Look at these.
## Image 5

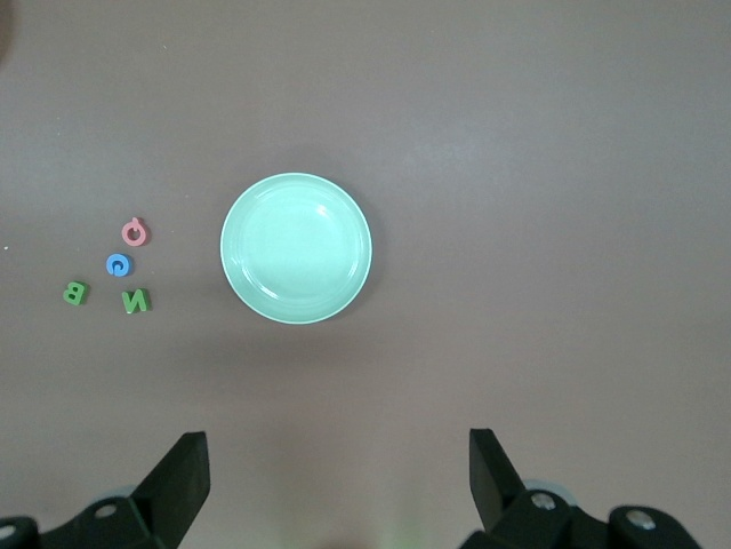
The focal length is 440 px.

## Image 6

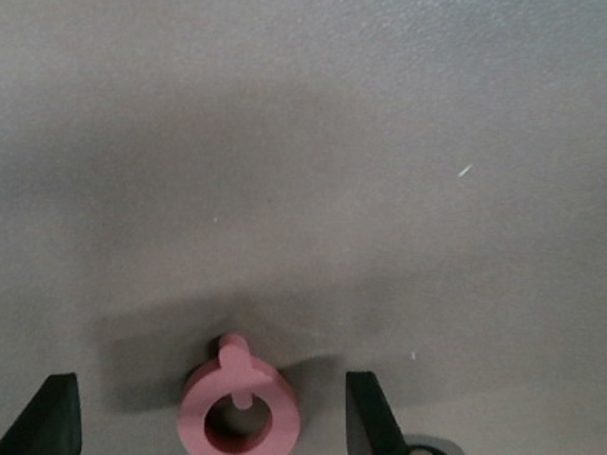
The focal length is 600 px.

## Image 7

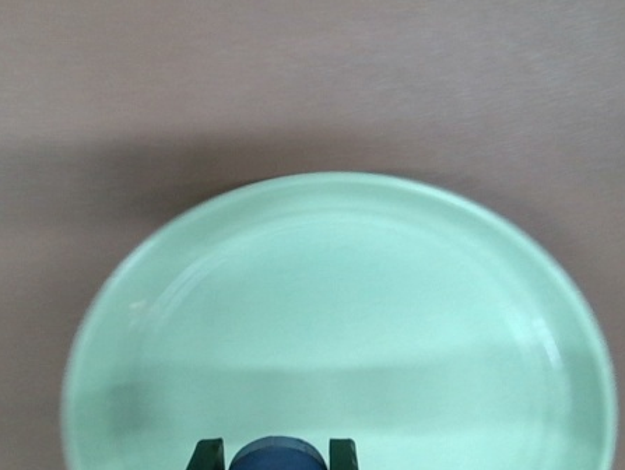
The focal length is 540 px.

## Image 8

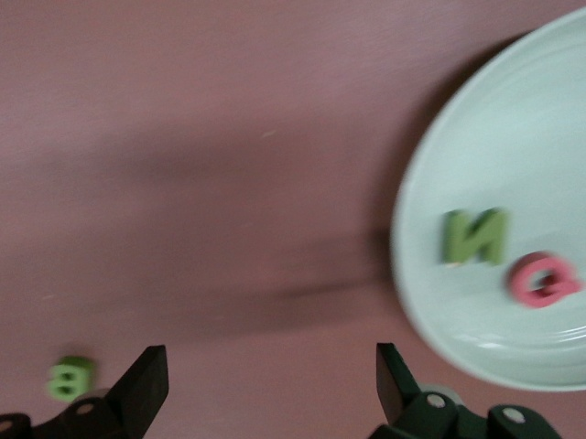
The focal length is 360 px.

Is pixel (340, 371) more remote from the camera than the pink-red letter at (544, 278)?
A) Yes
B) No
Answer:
A)
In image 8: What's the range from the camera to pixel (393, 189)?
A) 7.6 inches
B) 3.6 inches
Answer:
A)
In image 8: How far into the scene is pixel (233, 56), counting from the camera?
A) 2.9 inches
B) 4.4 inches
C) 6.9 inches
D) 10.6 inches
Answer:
C)
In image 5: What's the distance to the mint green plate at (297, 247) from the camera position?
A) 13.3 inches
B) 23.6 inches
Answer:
B)
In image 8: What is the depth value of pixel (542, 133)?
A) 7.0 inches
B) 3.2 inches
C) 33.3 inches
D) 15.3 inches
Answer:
A)
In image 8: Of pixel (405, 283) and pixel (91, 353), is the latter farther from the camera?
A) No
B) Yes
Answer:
B)
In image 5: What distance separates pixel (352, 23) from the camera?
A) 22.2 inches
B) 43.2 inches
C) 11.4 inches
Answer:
A)
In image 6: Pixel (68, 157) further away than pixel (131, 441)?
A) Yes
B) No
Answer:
B)
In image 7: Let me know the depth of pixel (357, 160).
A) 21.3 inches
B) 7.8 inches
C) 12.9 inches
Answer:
B)
